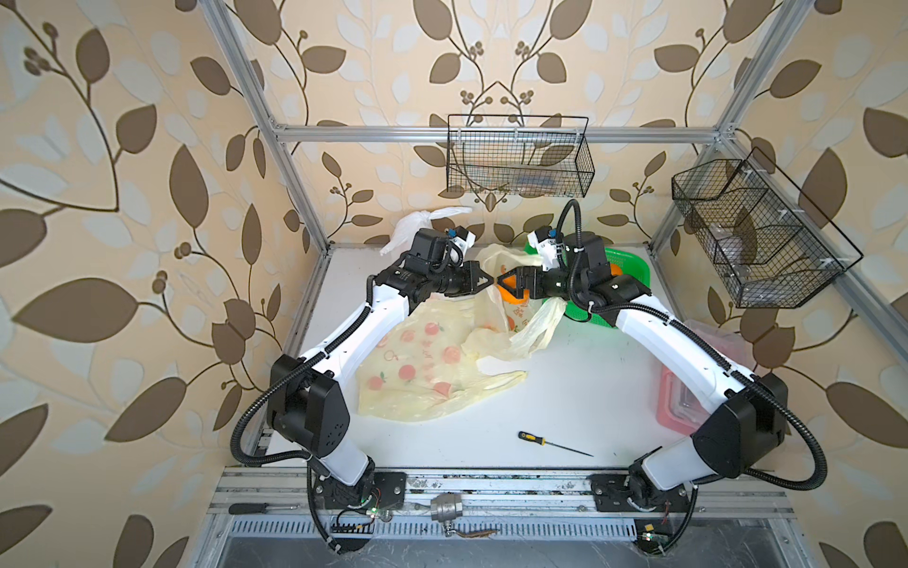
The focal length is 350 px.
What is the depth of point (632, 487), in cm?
67.6
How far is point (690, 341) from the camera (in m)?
0.490
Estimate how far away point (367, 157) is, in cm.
100.6
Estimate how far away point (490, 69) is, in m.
0.824
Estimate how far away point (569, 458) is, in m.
0.807
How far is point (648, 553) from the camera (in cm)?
69.1
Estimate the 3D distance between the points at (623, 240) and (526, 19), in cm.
78.2
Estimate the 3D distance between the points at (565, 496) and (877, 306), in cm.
65.0
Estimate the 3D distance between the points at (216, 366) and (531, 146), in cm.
92.9
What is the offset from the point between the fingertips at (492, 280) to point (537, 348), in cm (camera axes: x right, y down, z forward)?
9.1, 14.0, -6.8
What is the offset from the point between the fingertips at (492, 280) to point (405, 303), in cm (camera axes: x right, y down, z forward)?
-15.8, 3.7, -21.7
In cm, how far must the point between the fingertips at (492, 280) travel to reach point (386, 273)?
27.4
